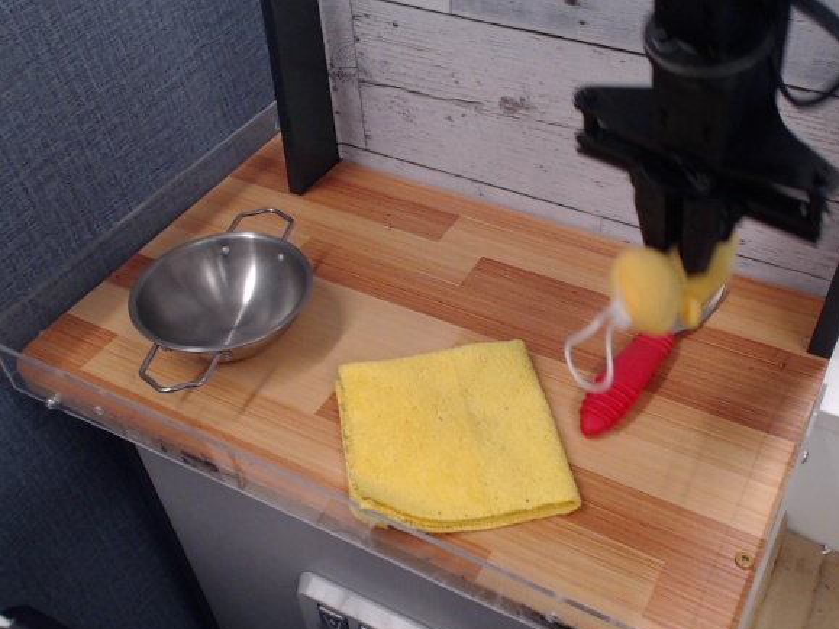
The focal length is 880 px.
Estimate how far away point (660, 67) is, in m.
0.282
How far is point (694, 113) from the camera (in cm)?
29.9
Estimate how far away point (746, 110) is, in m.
0.307
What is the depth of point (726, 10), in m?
0.259
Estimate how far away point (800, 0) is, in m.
0.270
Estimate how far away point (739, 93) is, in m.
0.292
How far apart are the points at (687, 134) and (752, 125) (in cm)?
2.9
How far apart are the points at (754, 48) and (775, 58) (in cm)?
3.9
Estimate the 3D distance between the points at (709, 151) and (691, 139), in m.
0.007
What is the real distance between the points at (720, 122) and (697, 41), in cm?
3.2
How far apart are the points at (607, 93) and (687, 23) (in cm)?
6.9
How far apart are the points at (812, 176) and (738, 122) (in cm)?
3.1
